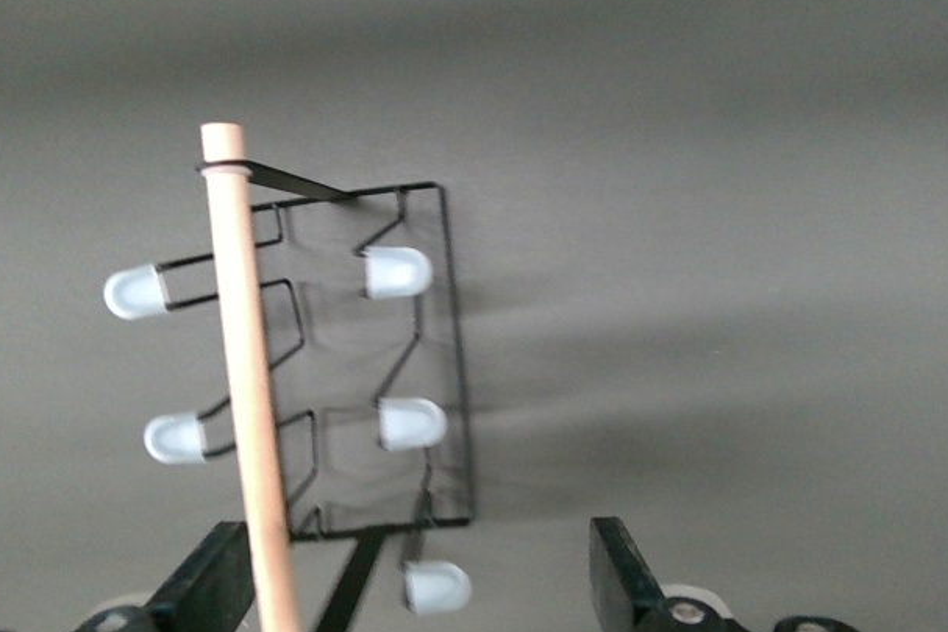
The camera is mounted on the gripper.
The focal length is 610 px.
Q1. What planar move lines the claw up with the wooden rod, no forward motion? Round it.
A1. left: 6 centimeters, then up: 6 centimeters

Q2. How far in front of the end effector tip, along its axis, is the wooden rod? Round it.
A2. approx. 4 centimeters

